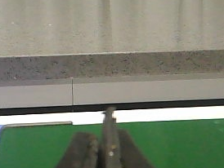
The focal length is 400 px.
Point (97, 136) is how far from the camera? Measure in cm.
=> 40.4 centimeters.
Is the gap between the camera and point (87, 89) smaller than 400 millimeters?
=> No.
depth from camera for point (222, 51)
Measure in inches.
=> 24.3 inches.
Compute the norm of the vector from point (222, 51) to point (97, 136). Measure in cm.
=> 29.9 centimeters.
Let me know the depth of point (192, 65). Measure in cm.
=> 62.2 centimeters.
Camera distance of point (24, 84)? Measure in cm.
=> 60.4 centimeters.
